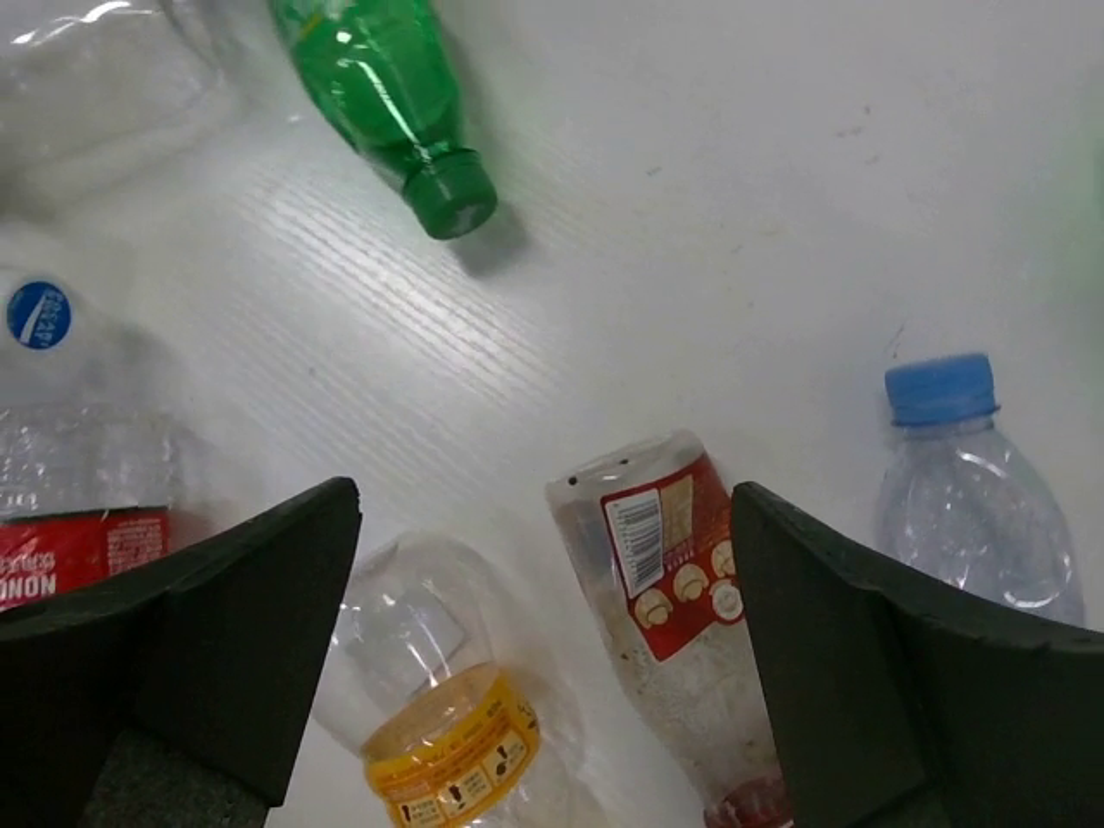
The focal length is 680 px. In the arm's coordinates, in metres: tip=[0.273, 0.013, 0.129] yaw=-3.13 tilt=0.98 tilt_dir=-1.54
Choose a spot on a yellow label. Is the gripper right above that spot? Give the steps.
Yellow label: at (457, 775)
Spot straight below the gripper: (558, 492)
Error right in the image ≈ -0.030 m
Error up in the image ≈ -0.087 m
Image right, in the arm's axes = (cos(yaw), sin(yaw)) = (cos(-3.13), sin(-3.13)) = (-1.000, -0.012)
Image up, in the arm's axes = (-sin(yaw), cos(yaw)) = (0.012, -1.000)
Move = error right × image right + error up × image up = -0.030 × (-1.000, -0.012) + (-0.087) × (0.012, -1.000) = (0.029, 0.087) m
New position = tip + move = (0.273, 0.013) + (0.029, 0.087) = (0.302, 0.100) m
Length of the move = √(0.029² + 0.087²) = 0.092 m
Lined up (within 0.02 m)? 0.092 ≥ 0.02, so no
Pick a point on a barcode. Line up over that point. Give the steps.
Barcode: at (633, 516)
Spot straight below the gripper: (558, 492)
Error right in the image ≈ 0.024 m
Error up in the image ≈ -0.007 m
Image right, in the arm's axes = (cos(yaw), sin(yaw)) = (cos(-3.13), sin(-3.13)) = (-1.000, -0.012)
Image up, in the arm's axes = (-sin(yaw), cos(yaw)) = (0.012, -1.000)
Move = error right × image right + error up × image up = 0.024 × (-1.000, -0.012) + (-0.007) × (0.012, -1.000) = (-0.024, 0.007) m
New position = tip + move = (0.273, 0.013) + (-0.024, 0.007) = (0.249, 0.020) m
Length of the move = √((-0.024)² + 0.007²) = 0.025 m
Lined up before moving (within 0.02 m)? 0.025 ≥ 0.02, so no
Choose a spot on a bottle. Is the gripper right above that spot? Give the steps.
Bottle: at (972, 516)
Spot straight below the gripper: (558, 492)
Error right in the image ≈ 0.149 m
Error up in the image ≈ -0.009 m
Image right, in the arm's axes = (cos(yaw), sin(yaw)) = (cos(-3.13), sin(-3.13)) = (-1.000, -0.012)
Image up, in the arm's axes = (-sin(yaw), cos(yaw)) = (0.012, -1.000)
Move = error right × image right + error up × image up = 0.149 × (-1.000, -0.012) + (-0.009) × (0.012, -1.000) = (-0.149, 0.007) m
New position = tip + move = (0.273, 0.013) + (-0.149, 0.007) = (0.124, 0.020) m
Length of the move = √((-0.149)² + 0.007²) = 0.149 m
Lined up (within 0.02 m)? 0.149 ≥ 0.02, so no
